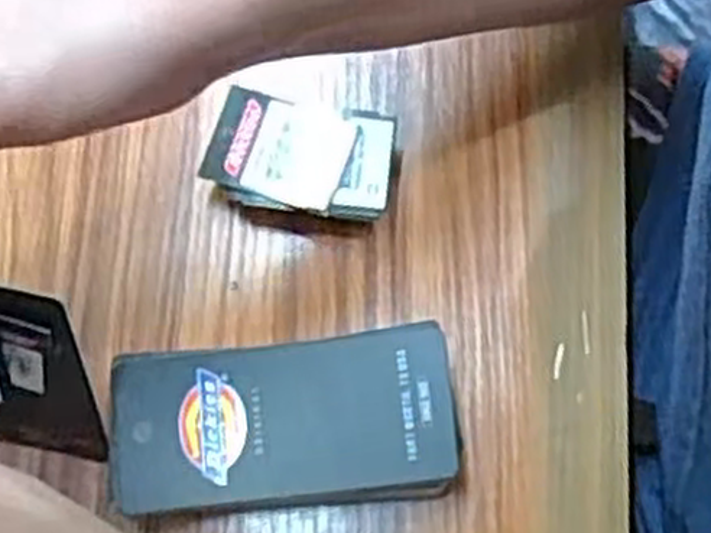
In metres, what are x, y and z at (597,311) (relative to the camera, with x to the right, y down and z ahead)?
(0.089, 0.017, 0.406)

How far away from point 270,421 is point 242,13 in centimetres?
15.9

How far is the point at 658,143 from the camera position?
1.664ft

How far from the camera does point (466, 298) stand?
40.7 centimetres

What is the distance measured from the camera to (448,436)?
361 millimetres

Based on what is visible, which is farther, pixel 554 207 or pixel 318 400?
pixel 554 207

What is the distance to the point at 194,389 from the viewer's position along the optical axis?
366mm

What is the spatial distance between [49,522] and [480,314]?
22.8 cm

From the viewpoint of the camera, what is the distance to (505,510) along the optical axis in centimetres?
38.7

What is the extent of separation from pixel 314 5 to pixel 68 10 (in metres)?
0.065

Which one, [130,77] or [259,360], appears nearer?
[130,77]

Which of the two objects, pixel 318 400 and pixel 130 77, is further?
pixel 318 400

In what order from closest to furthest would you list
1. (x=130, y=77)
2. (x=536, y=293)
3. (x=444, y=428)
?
(x=130, y=77) < (x=444, y=428) < (x=536, y=293)

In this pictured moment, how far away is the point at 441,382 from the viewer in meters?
0.367

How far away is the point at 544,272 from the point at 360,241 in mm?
69

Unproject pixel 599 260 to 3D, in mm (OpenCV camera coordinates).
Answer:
(91, -2, 411)

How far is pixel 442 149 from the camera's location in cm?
42.5

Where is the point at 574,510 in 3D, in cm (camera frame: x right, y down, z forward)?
(7.6, 8.5, 38.6)

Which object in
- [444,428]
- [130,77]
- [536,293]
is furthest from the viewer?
[536,293]

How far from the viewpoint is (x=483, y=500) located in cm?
38.9

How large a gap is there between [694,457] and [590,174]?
0.371 ft

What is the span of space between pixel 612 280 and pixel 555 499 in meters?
0.083

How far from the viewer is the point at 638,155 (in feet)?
1.678
